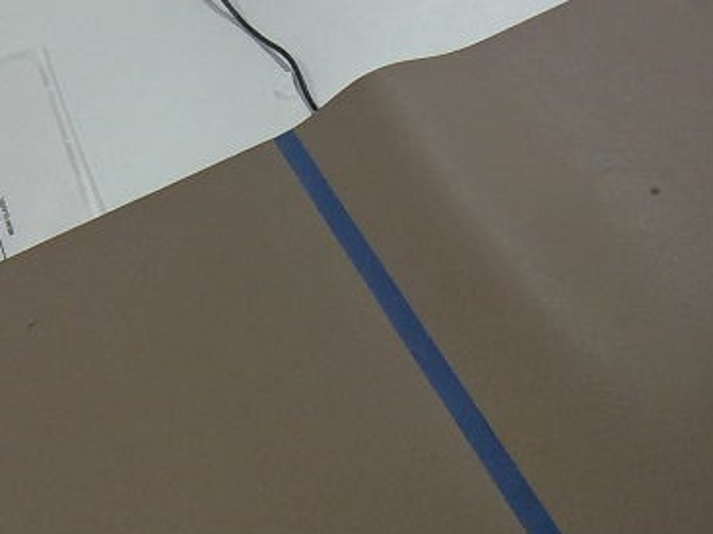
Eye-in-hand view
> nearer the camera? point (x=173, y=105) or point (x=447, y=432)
point (x=447, y=432)
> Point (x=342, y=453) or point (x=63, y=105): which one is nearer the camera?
point (x=342, y=453)
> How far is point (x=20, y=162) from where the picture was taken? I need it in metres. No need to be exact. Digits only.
0.57
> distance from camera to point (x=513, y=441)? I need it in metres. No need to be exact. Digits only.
0.32
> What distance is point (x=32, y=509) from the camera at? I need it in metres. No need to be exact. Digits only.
0.33
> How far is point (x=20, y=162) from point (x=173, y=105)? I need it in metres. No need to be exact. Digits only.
0.10
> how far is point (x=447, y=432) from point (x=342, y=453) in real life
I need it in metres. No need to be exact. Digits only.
0.04
